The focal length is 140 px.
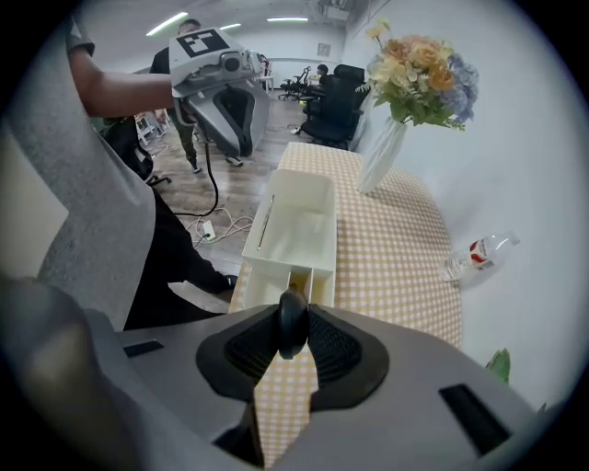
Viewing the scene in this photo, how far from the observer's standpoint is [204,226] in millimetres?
1104

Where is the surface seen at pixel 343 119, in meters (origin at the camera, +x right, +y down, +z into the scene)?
(0.556, -1.353, 1.269)

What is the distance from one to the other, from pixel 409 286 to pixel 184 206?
70.83 inches

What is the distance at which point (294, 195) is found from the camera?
0.967ft

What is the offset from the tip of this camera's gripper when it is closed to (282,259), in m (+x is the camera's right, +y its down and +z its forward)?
(-0.020, -0.005, 0.173)

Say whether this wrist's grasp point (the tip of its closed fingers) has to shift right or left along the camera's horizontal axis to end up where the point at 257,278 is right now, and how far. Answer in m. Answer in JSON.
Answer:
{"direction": "left", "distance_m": 0.060}

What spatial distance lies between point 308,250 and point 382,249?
176mm

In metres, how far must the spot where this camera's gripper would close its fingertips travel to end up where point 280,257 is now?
0.177

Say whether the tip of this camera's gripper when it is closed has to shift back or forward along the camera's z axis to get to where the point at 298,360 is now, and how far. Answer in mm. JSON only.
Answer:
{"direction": "forward", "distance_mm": 88}

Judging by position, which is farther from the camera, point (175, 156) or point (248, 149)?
point (175, 156)

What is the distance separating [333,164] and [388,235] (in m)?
0.287

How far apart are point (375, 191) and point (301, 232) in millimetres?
272

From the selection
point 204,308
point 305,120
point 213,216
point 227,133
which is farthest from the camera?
point 305,120

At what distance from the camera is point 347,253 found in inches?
11.33

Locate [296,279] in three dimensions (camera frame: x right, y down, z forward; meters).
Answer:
(0.002, 0.063, 0.199)

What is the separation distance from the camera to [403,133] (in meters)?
0.205

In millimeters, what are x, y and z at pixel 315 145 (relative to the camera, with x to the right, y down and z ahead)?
(77, -354, 483)

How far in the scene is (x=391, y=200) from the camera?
1.213 feet

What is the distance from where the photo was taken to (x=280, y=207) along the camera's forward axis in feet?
1.044

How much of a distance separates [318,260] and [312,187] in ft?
0.497

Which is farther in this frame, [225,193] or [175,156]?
[175,156]

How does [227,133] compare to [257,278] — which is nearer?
[227,133]

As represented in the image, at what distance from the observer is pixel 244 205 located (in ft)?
4.144

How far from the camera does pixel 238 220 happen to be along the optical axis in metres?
1.177

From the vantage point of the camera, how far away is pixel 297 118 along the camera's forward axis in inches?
94.81

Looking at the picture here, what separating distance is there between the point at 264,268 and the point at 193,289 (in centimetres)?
104.7

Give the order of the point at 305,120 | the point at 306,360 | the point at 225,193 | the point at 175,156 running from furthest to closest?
the point at 305,120, the point at 175,156, the point at 225,193, the point at 306,360
